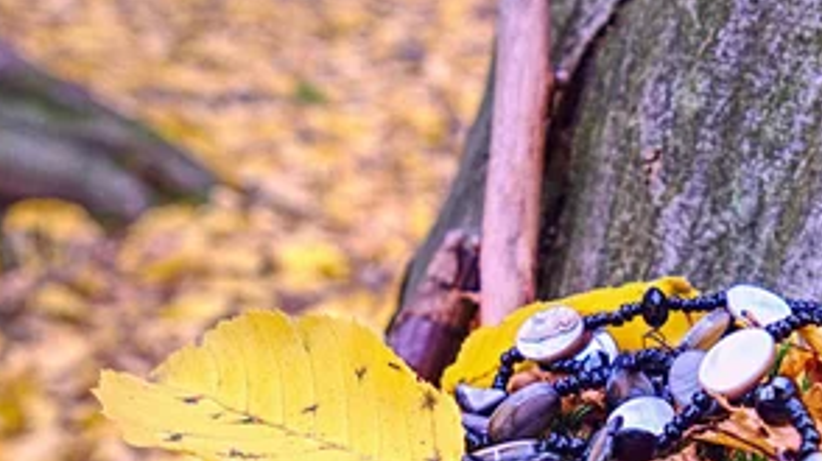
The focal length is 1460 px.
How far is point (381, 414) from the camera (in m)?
0.339
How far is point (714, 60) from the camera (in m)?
0.441
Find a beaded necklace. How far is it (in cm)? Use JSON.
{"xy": [619, 442], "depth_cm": 33.6}
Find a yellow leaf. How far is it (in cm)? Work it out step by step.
Position in the image: (297, 417)
Endpoints: (102, 381), (462, 445)
Size in the image = sqrt((462 - 102)^2 + (445 - 381)^2) = 366 px
Real size ≈ 8.5 cm
Depth = focal length * real size / size in the image = 1460 * 8.5 / 366 = 33.9 cm
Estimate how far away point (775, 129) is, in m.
0.430
